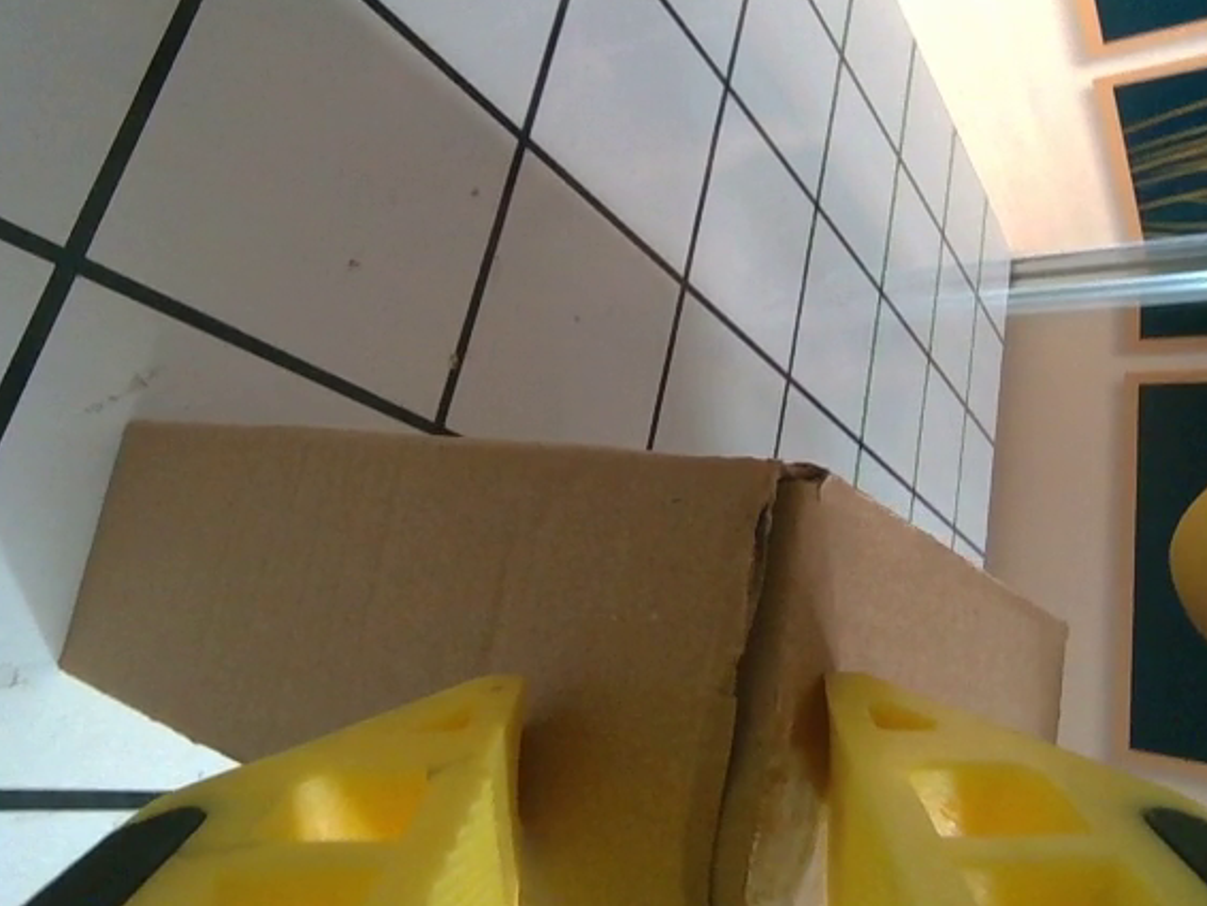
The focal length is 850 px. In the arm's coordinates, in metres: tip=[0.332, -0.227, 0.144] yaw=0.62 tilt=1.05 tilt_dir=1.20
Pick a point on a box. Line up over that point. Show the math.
Box: pixel (288, 583)
Spot straight below the gripper: (400, 659)
Gap right in the image ≈ -0.001 m
Gap up in the image ≈ 0.008 m
Image right, in the arm's axes = (cos(yaw), sin(yaw)) = (cos(0.62), sin(0.62)) = (0.814, 0.581)
Image up, in the arm's axes = (-sin(yaw), cos(yaw)) = (-0.581, 0.814)
Move = gap right × image right + gap up × image up = -0.001 × (0.814, 0.581) + 0.008 × (-0.581, 0.814) = (-0.005, 0.006) m
Goal = tip + move = (0.332, -0.227) + (-0.005, 0.006) = (0.327, -0.221) m
Distance to move = √((-0.005)² + 0.006²) = 0.008 m
Lined up before moving (within 0.02 m)? 0.008 < 0.02, so yes
